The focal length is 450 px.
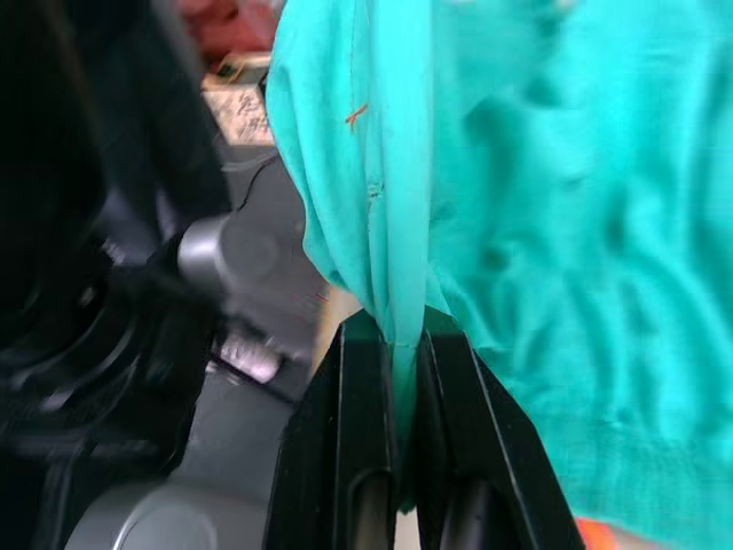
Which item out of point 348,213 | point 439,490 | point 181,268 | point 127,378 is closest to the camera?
point 439,490

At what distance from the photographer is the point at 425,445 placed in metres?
0.070

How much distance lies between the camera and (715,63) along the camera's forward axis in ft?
0.535

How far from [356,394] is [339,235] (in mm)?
38

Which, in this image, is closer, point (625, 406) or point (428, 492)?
point (428, 492)

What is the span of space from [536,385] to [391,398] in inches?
3.14

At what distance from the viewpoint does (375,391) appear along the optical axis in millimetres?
67

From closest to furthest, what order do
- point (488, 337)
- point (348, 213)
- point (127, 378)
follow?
point (348, 213) < point (488, 337) < point (127, 378)

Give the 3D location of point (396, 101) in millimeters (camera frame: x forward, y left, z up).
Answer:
(70, -5, 27)

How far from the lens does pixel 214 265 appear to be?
41.6cm

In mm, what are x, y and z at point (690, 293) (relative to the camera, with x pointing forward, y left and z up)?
(143, -104, -7)

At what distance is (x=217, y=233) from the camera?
0.427m

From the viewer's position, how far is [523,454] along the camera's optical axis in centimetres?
6.2

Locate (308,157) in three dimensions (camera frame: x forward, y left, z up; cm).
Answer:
(10.2, 1.3, 2.6)

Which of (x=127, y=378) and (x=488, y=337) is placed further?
(x=127, y=378)

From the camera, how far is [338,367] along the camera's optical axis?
7.0cm

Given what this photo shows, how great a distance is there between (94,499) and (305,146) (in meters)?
0.294

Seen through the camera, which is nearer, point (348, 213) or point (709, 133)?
point (348, 213)

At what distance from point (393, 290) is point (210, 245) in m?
0.377

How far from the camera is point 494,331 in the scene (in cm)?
13.5

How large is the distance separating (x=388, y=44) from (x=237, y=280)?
0.387 meters

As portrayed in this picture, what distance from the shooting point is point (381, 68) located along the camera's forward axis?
68 mm

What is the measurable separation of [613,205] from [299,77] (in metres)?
0.114
